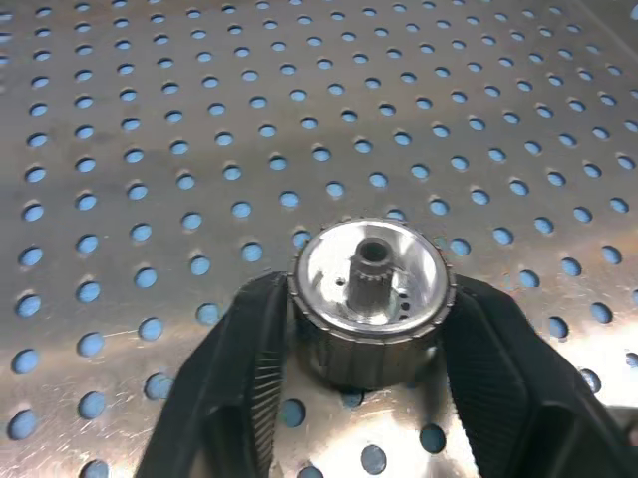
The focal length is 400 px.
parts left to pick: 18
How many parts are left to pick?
There are 18 parts left to pick.
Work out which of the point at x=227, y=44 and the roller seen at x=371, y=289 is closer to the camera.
The roller seen at x=371, y=289.
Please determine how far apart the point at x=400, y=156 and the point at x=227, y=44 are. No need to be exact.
Approximately 95 mm.
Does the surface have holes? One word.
Yes
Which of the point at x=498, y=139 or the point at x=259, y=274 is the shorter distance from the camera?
The point at x=259, y=274.
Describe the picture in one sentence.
A black gripper is positioned around a small, shiny metal cylinder with a central post on a perforated metal surface.
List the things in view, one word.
cylinder, gripper, surface
